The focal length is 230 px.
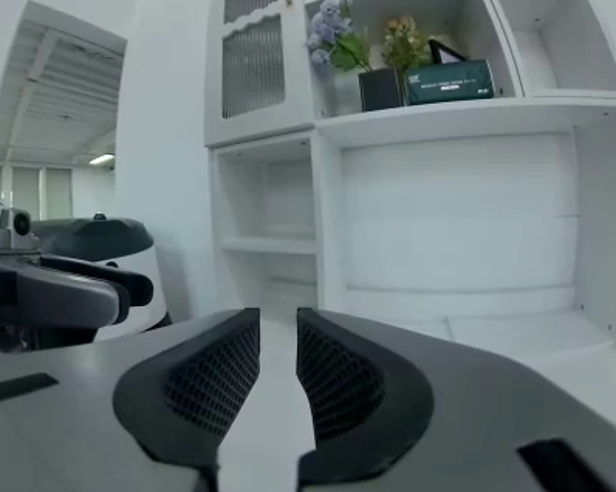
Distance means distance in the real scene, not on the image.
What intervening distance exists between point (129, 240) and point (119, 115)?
108.1 cm

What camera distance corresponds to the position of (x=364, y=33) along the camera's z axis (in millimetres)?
357

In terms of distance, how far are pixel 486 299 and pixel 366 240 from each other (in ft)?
1.255

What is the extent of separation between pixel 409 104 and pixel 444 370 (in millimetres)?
447

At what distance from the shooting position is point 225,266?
0.605 m

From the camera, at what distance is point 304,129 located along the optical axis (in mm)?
436

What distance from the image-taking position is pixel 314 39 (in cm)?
36.2

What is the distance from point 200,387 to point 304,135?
1.513 feet

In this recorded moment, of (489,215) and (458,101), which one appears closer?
(458,101)

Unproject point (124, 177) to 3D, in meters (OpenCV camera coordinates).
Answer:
(-1.117, -0.370, 1.133)

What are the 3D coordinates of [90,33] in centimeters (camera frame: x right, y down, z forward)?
(-149.6, -136.3, 75.9)

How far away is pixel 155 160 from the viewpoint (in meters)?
0.983

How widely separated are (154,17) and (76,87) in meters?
1.745

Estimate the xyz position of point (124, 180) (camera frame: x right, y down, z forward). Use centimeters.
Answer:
(-111.7, -35.1, 113.7)

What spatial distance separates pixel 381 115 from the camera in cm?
38.0

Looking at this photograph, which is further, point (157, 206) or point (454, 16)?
point (157, 206)

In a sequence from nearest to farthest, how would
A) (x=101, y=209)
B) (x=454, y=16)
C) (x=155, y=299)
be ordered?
(x=454, y=16)
(x=155, y=299)
(x=101, y=209)

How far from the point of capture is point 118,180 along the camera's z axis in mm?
1171

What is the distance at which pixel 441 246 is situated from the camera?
61.1 cm

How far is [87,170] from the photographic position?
14.360ft

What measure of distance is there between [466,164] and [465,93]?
0.880 feet

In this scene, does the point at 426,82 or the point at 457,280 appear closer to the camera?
the point at 426,82

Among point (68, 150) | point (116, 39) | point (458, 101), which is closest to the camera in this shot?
point (458, 101)
